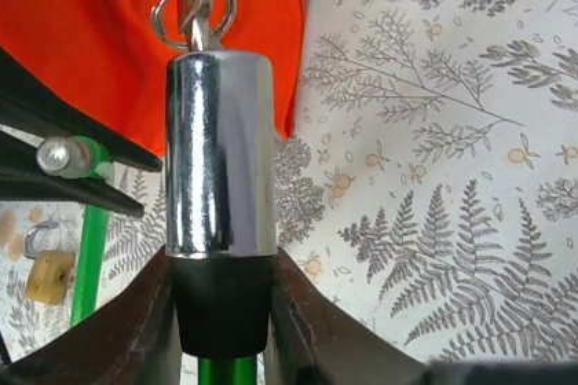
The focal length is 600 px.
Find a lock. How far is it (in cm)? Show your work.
Pixel: (48, 285)
Edge pixels: (43, 303), (55, 251)
Span in pixels = √((55 − 43)² + (303 − 251)²) = 53 px
Real span ≈ 4.8 cm
Depth = focal length × real span ÷ span in pixels = 600 × 4.8 ÷ 53 = 54.3 cm
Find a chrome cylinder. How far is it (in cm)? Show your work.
Pixel: (219, 80)
Edge pixels: (218, 51), (221, 256)
Span in pixels = √((221 − 218)² + (256 − 51)²) = 205 px
Real span ≈ 4.0 cm
Depth = focal length × real span ÷ span in pixels = 600 × 4.0 ÷ 205 = 11.7 cm
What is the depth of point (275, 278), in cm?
12.1
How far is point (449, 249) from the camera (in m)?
0.34
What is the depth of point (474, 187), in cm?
34.4
